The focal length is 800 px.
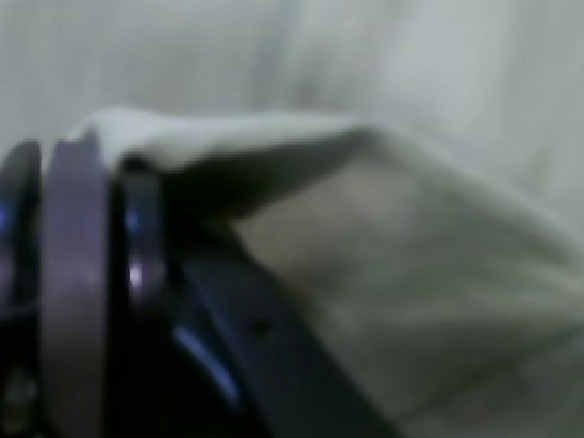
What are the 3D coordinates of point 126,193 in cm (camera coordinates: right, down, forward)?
(-2.1, -0.3, 9.9)

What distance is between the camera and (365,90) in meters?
0.164

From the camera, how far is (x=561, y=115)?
0.165m

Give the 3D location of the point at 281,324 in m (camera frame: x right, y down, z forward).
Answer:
(-0.001, 0.011, 0.083)

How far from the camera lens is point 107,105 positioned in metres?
0.166

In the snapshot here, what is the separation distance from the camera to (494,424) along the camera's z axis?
15.1 centimetres

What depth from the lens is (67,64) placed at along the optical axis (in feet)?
0.545

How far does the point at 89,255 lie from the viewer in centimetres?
8.8

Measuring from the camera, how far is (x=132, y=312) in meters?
0.089

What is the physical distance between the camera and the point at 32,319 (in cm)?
8.6

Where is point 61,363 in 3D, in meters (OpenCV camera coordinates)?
(-0.026, 0.016, 0.086)

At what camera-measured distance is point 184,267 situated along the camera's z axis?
0.091 metres
